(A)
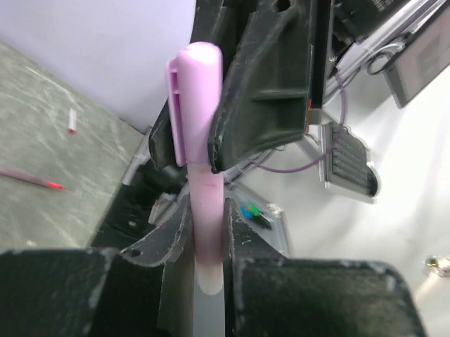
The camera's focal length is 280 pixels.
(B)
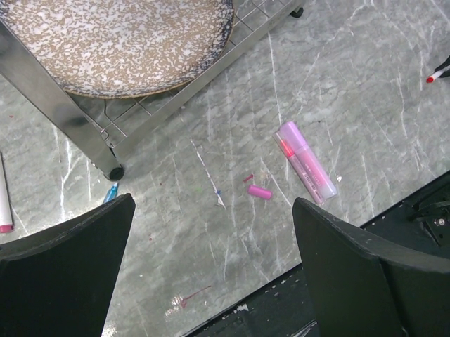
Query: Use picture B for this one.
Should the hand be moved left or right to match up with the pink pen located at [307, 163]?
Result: right
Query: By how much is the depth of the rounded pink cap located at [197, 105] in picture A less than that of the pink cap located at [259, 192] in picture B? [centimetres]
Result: 26.9
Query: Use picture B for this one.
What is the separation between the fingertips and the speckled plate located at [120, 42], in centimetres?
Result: 27.2
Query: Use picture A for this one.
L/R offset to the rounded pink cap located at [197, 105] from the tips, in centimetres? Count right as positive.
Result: -0.3
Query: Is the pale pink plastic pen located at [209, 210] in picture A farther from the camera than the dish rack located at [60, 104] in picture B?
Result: No
